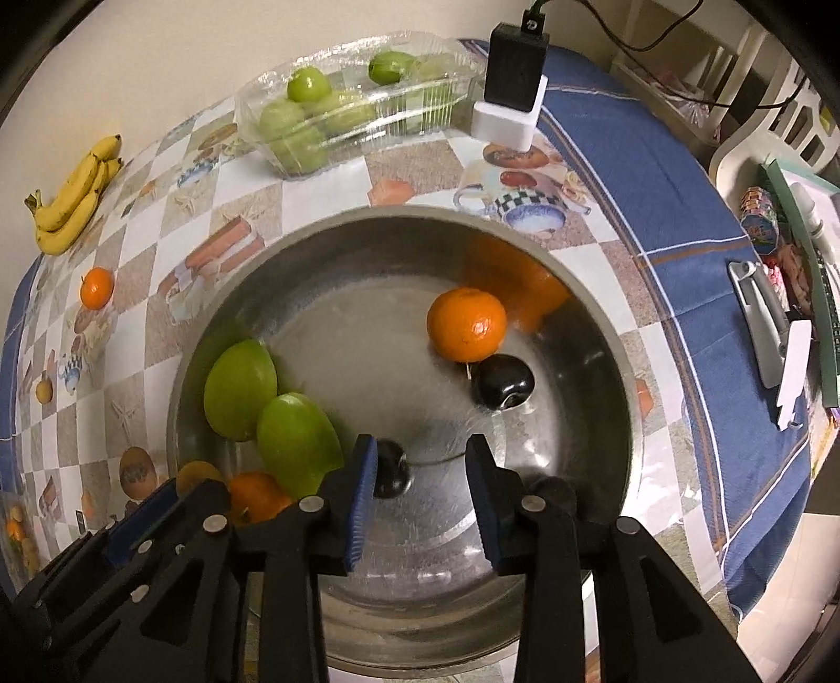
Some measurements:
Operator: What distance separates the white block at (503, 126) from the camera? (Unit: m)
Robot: 0.188
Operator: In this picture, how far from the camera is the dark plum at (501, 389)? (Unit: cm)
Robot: 14.1
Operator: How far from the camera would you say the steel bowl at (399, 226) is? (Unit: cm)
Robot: 15.7
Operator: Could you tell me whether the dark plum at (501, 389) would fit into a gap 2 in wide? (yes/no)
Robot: yes
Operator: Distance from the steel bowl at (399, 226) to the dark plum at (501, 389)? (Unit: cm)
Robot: 9.6
